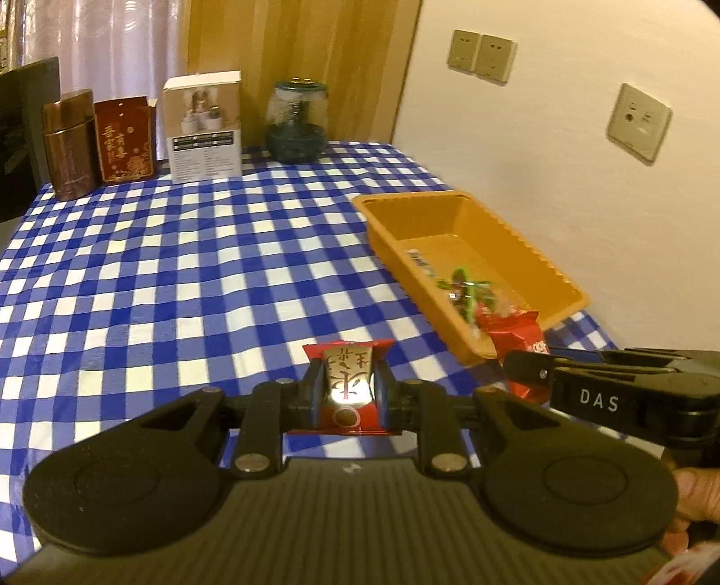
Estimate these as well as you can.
Give me the depth of the point at (116, 402). Answer: 23.7 centimeters
When you look at this picture and think about how far things are from the camera, which would you say is nearer, the point at (616, 269) or the point at (328, 179)? Answer: the point at (616, 269)
what is distance of the point at (145, 296) to the camera Answer: 33.7 centimeters
How far back from the lens is the point at (237, 336)? Answer: 32.2 centimeters
In this picture, how far from the camera is the point at (515, 36)? Answer: 41.8 centimeters
Please tell me the depth of the point at (261, 414) as seen from the camera. Answer: 8.0 centimeters
